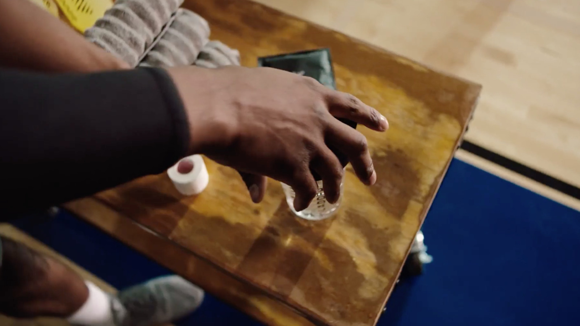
Prompt: Looking at the picture, what's the actual width of the clear plastic bottle? Report lengths in cm. Tell me briefly.
Response: The true width of the clear plastic bottle is 7.1 cm.

Prompt: Guess how far the white tape roll is from the lens. Report lengths in cm. Tell me briefly.
Response: In camera coordinates, the white tape roll has a depth of 83.4 cm.

Prompt: Camera distance of the clear plastic bottle? Report lengths in cm. Tell me briefly.
Response: From the viewpoint of this photo, the clear plastic bottle is 81.2 cm away.

